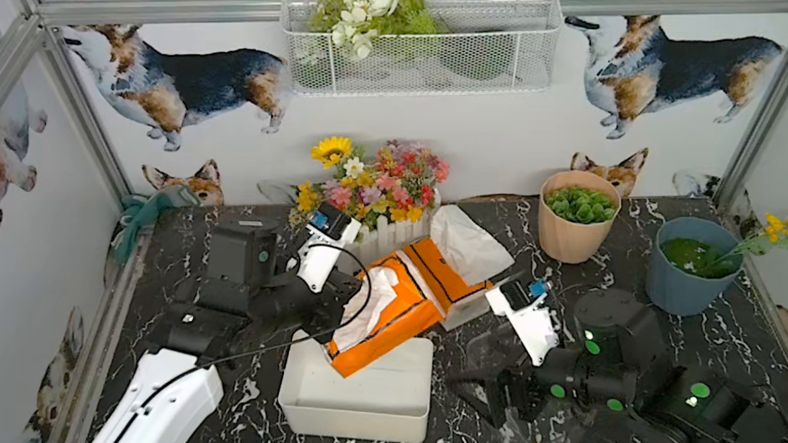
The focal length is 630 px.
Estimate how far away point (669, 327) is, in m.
1.058
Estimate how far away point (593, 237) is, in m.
1.077
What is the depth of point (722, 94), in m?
1.106
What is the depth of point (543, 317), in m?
0.646
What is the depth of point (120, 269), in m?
1.206
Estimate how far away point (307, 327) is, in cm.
70.1
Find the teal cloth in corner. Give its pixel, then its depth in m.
(137, 210), 1.208 m
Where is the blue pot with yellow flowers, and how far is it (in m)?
(690, 265), 1.049 m
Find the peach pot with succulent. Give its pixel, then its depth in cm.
(576, 211), 103.9 cm
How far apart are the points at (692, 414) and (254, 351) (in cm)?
39.6
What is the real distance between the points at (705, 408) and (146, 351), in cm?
48.2
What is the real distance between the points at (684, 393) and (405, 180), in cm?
60.9
